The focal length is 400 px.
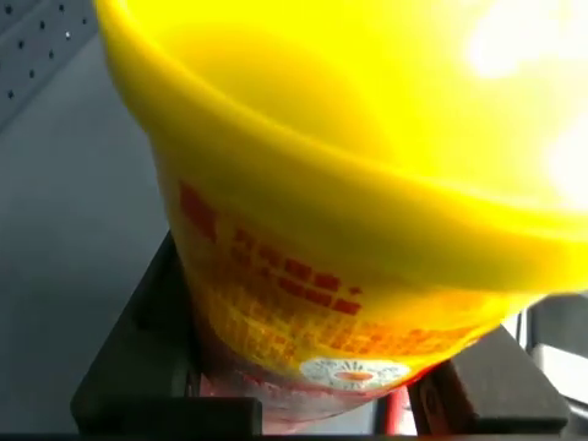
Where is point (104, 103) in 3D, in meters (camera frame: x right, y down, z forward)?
(-0.147, -0.091, 0.304)

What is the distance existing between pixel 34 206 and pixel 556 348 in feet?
1.693

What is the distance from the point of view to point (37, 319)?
0.672ft

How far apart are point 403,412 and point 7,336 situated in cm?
21.0

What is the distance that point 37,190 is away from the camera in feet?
0.815

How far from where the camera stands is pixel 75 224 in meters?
0.239

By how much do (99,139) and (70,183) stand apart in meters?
0.044

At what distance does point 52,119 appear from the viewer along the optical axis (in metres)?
0.286

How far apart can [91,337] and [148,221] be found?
0.255 ft

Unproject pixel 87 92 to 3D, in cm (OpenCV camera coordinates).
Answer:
(-16.4, -10.2, 30.8)

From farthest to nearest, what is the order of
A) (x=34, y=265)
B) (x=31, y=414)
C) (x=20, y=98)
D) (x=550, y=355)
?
(x=550, y=355), (x=20, y=98), (x=34, y=265), (x=31, y=414)

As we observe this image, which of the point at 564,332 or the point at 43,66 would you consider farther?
the point at 564,332

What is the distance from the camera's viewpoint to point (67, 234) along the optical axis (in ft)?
0.770

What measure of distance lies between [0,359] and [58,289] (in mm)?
43

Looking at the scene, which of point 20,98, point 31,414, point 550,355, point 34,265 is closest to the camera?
point 31,414

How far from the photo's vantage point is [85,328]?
20.7 centimetres

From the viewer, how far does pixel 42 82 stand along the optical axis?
12.01 inches

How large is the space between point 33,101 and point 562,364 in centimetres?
55.3

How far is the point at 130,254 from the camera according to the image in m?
0.235

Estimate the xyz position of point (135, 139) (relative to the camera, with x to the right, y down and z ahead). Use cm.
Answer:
(-11.6, -5.9, 28.7)

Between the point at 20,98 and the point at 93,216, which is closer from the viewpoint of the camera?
the point at 93,216

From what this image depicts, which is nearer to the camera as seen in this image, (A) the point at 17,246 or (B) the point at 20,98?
(A) the point at 17,246

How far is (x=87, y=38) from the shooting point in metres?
0.345
